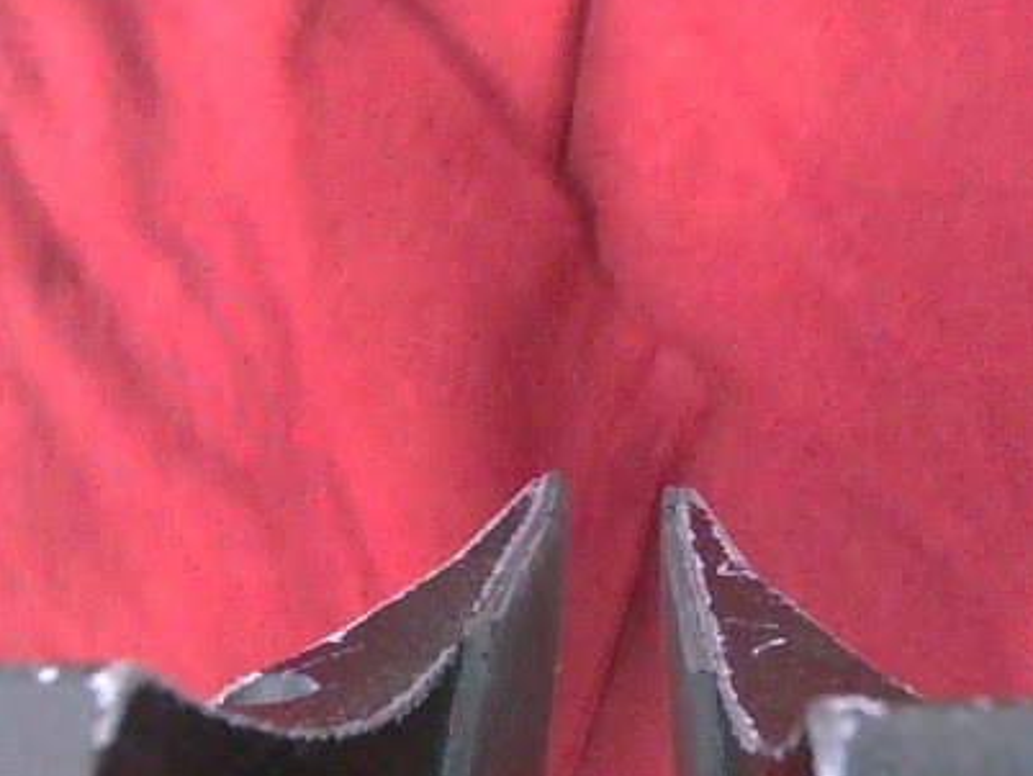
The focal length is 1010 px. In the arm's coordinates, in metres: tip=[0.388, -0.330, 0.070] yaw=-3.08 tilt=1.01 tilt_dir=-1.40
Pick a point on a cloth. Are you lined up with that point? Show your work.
Cloth: at (944, 168)
Going straight down, the gripper lands at: (670, 513)
Error right in the picture ≈ 0.055 m
Error up in the picture ≈ 0.070 m
Picture right, in the arm's axes = (cos(yaw), sin(yaw)) = (cos(-3.08), sin(-3.08)) = (-0.998, -0.062)
Picture up, in the arm's axes = (-sin(yaw), cos(yaw)) = (0.062, -0.998)
Move = error right × picture right + error up × picture up = 0.055 × (-0.998, -0.062) + 0.070 × (0.062, -0.998) = (-0.051, -0.073) m
Target = tip + move = (0.388, -0.330) + (-0.051, -0.073) = (0.337, -0.403) m
Length of the move = √((-0.051)² + (-0.073)²) = 0.089 m
Lined up (within 0.02 m)? 0.089 ≥ 0.02, so no
